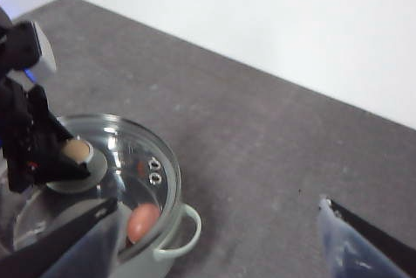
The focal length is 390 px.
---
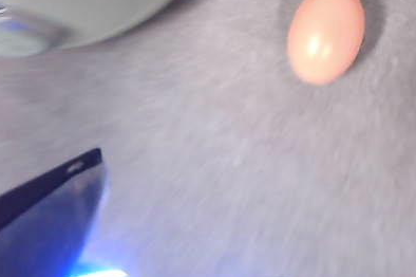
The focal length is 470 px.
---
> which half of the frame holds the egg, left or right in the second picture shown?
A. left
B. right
B.
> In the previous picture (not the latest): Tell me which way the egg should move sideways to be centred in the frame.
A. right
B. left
A.
